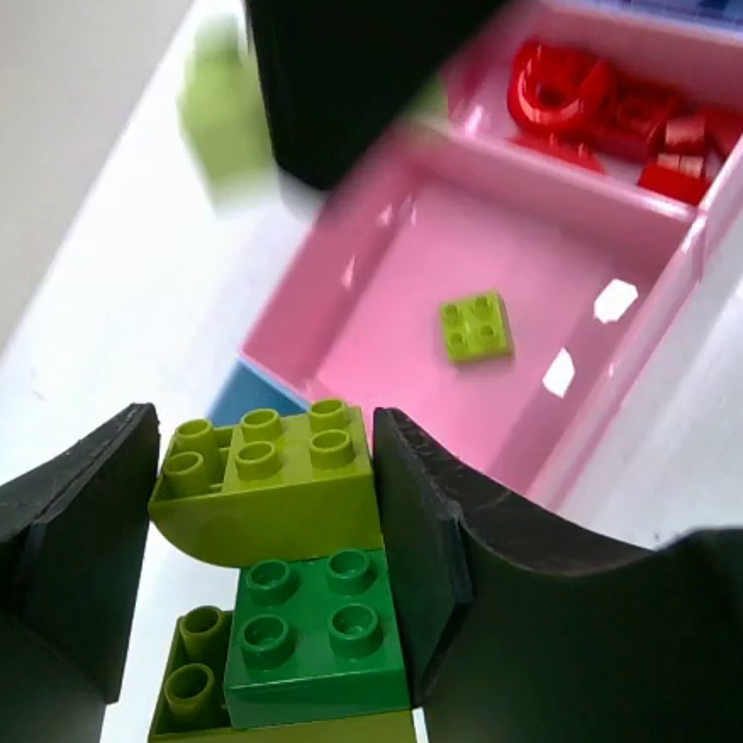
the small yellow-green lego at pixel column 475, row 321 est. width = 0.032 metres.
the small yellow-green lego at pixel column 475, row 321 compared to the dark green lego at pixel column 312, row 648, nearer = The dark green lego.
